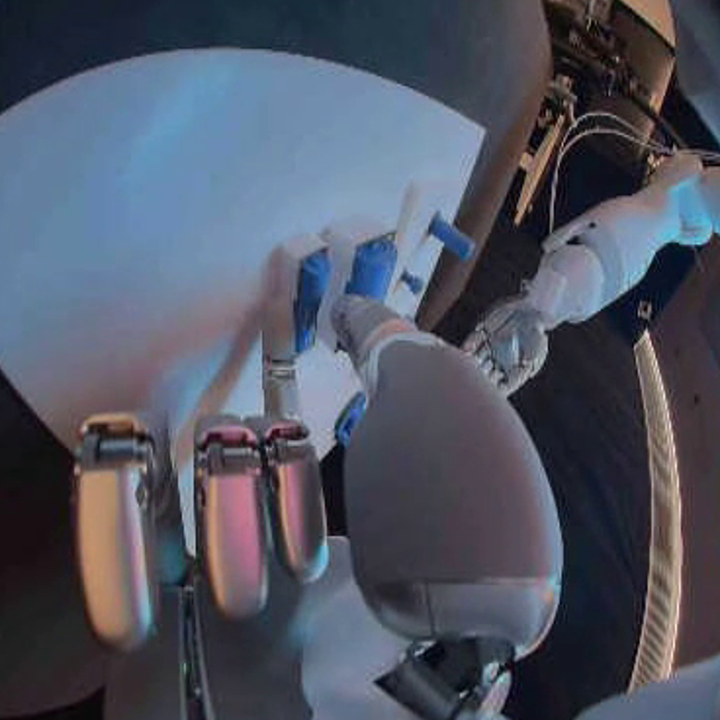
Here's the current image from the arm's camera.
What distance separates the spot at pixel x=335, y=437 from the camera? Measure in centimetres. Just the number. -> 38.4
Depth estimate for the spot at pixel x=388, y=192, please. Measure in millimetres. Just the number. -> 163
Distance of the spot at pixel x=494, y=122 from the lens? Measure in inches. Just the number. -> 10.4
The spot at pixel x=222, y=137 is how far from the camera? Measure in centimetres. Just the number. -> 6.8
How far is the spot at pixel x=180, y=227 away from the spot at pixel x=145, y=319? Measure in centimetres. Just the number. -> 3.0
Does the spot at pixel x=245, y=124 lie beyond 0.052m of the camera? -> Yes
